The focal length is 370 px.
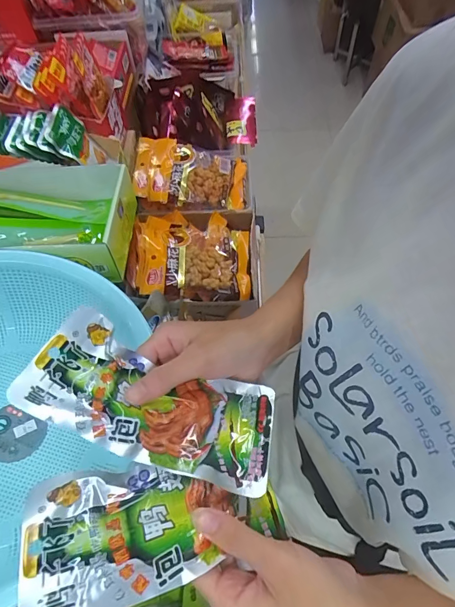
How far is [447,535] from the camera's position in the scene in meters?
0.217

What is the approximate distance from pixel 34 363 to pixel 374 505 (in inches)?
10.80

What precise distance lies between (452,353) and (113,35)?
2.438 ft

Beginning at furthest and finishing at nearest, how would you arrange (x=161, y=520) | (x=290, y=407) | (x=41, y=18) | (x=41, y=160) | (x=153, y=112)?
(x=153, y=112), (x=41, y=18), (x=41, y=160), (x=290, y=407), (x=161, y=520)

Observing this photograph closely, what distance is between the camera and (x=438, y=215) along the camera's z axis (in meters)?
0.204

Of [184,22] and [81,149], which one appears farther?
[184,22]

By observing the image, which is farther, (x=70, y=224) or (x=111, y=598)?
(x=70, y=224)

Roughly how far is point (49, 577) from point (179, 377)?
0.137 meters

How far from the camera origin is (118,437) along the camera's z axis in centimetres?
25.4

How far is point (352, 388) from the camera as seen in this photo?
26.7cm

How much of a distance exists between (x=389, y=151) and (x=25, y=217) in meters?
0.415

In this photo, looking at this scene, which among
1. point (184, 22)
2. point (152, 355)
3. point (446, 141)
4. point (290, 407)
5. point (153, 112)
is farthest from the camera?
point (184, 22)

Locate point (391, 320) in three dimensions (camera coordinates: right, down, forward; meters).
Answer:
(0.102, 0.010, 0.230)

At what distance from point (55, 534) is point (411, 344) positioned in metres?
0.243

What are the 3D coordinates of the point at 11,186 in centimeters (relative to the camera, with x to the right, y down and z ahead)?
(-29.5, -15.9, 50.4)

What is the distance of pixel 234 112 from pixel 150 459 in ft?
2.239

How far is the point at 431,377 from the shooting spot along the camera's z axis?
0.698ft

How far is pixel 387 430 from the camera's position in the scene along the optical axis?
0.251 metres

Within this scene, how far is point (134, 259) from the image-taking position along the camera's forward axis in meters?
0.573

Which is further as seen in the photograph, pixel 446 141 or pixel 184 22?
pixel 184 22

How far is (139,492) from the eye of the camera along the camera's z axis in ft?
0.831

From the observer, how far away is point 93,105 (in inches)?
20.04

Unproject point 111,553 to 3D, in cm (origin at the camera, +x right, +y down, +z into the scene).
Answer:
(-7.0, 15.2, 22.4)
